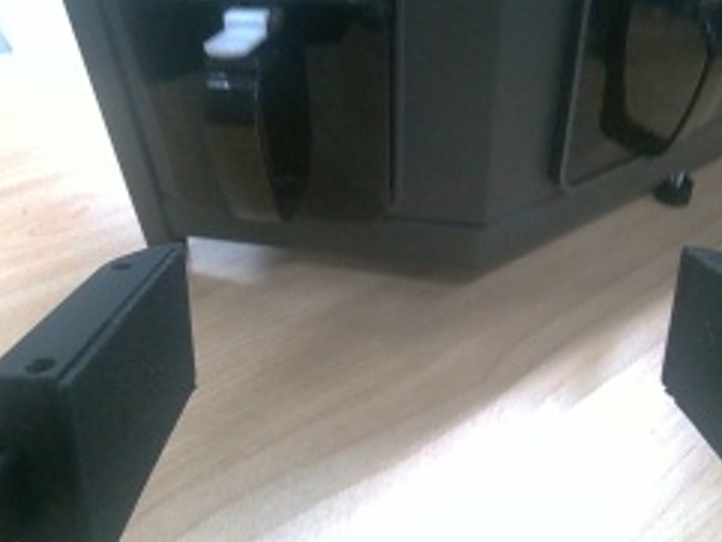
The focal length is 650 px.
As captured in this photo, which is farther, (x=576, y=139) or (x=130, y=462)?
(x=576, y=139)

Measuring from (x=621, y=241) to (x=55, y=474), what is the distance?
0.235 m

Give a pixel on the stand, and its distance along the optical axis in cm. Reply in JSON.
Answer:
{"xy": [489, 109], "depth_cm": 17.2}

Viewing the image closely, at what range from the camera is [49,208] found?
0.916 ft

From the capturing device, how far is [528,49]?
0.167m

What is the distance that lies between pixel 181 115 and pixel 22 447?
0.443 ft

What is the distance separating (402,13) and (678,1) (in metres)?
0.078

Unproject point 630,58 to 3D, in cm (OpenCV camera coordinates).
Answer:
(7.9, -6.2, 18.4)

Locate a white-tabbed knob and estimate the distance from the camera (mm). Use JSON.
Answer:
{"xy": [250, 109], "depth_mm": 154}

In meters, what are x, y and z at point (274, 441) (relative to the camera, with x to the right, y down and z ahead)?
(-0.026, 0.050, 0.195)

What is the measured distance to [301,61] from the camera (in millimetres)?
167

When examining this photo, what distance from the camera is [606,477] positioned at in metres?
0.184

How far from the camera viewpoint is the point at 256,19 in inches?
6.24

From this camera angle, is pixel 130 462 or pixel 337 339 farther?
pixel 337 339

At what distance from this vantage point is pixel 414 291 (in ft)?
0.785

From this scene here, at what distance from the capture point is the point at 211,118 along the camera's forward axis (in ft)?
0.517

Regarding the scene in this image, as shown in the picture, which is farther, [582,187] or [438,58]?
[582,187]

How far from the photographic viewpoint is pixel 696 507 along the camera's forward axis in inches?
6.95
